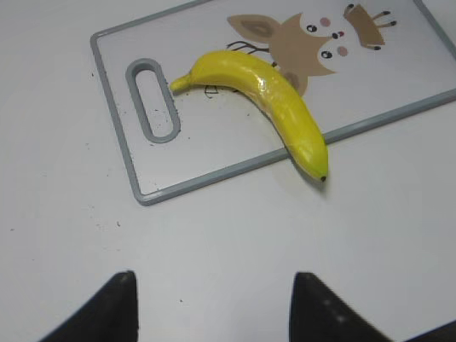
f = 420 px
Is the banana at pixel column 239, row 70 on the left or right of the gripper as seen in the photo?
Easy: right.
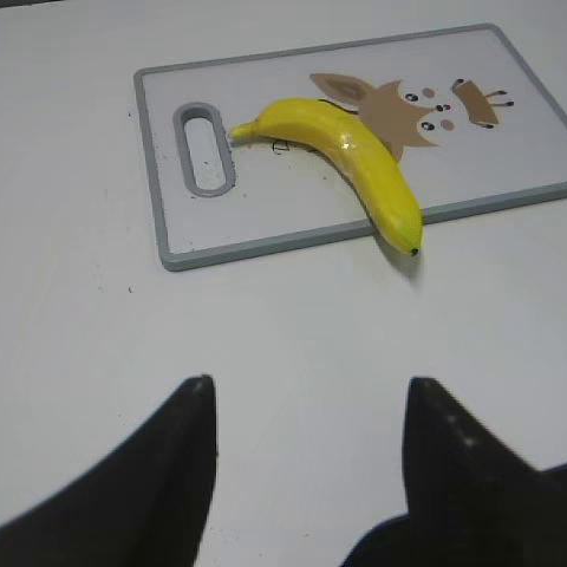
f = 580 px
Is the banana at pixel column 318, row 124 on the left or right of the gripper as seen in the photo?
Easy: right.
